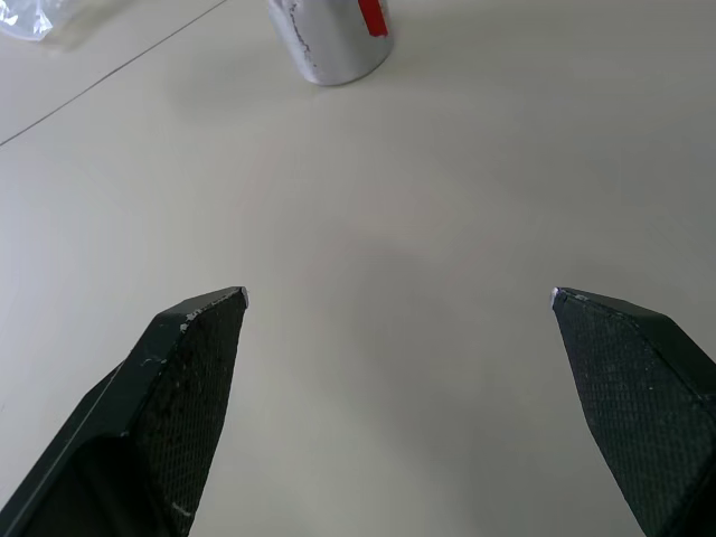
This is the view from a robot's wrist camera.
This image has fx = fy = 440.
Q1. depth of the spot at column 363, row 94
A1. approx. 7.9 inches

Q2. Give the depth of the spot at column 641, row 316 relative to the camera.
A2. approx. 2.9 inches

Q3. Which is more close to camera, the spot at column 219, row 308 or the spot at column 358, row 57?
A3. the spot at column 219, row 308

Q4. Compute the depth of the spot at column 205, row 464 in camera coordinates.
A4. approx. 3.0 inches

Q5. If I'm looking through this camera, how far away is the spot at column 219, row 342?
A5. approx. 3.3 inches

